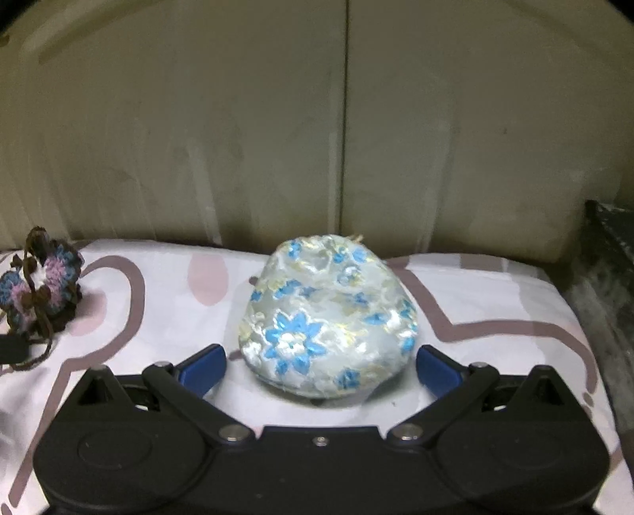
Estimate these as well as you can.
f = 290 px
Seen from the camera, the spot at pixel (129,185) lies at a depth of 18.7cm.
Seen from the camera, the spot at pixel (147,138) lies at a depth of 16.3cm.
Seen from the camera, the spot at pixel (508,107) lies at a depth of 13.5cm.
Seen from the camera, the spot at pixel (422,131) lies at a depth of 15.6cm.
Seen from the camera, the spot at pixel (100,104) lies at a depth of 14.1cm.
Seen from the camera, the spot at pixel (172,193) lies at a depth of 19.2cm.
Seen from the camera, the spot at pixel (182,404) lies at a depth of 6.4cm.
